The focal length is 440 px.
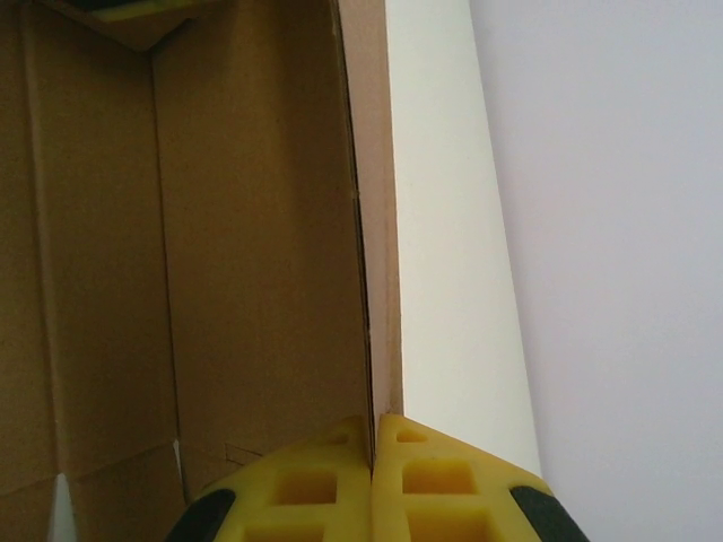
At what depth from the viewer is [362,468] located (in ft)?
0.227

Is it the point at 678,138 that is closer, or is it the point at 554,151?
the point at 678,138

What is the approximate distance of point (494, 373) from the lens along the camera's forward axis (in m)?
0.470

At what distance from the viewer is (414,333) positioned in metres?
0.323

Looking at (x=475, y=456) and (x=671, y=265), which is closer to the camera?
(x=475, y=456)

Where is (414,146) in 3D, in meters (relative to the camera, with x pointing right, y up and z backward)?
(0.039, 0.097, -0.344)

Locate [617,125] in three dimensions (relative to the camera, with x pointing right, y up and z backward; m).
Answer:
(0.253, 0.144, -0.437)

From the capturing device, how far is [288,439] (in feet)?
0.408

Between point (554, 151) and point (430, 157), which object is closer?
point (430, 157)

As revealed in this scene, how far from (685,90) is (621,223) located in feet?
0.432

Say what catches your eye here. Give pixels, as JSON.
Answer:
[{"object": "upright box wall", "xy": [260, 226]}]

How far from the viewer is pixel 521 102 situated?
0.480m

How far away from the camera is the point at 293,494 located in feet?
0.229

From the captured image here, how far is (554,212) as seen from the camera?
19.53 inches

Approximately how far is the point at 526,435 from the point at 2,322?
0.578 metres

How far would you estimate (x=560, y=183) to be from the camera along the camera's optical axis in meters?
0.483

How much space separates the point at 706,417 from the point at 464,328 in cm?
30.0

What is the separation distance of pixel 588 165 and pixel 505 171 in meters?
0.087
